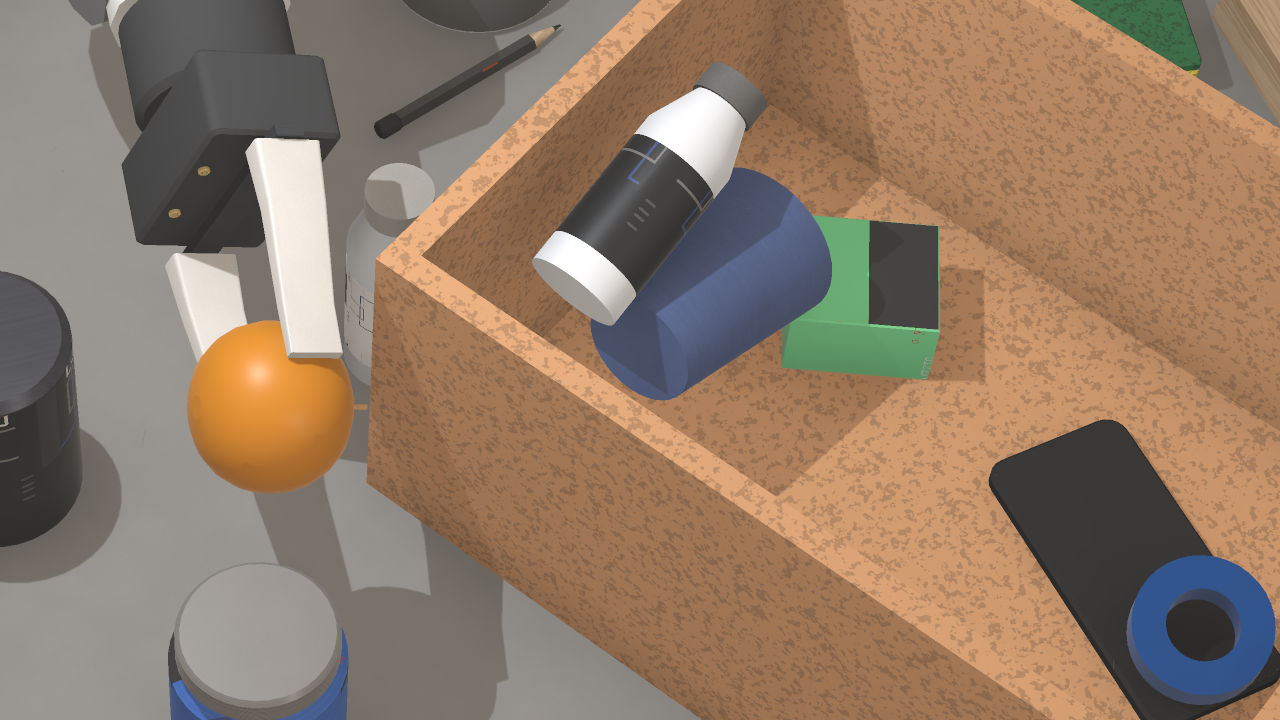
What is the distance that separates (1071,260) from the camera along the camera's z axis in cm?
163.7

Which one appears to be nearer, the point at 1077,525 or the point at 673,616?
the point at 673,616

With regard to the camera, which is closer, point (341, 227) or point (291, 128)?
point (291, 128)

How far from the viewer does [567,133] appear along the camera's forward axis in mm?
1494

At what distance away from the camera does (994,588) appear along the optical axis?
1564mm

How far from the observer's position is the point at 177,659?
4.510 feet

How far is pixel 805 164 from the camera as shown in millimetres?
1686

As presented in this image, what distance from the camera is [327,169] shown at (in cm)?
166.4

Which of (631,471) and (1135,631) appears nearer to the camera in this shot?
(631,471)

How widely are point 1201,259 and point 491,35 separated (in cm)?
36.7

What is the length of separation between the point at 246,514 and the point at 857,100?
13.67 inches

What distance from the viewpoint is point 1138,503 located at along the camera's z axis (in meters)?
1.585

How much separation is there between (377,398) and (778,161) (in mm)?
273

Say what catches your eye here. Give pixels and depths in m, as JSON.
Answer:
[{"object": "jar", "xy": [258, 649], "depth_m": 1.375}]

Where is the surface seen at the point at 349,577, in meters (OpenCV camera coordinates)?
(-0.126, 0.094, 1.542)

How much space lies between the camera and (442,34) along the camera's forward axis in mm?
1715

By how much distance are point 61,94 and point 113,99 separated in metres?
0.024

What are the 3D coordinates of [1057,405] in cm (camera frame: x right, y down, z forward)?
(19.0, 2.1, 162.1)
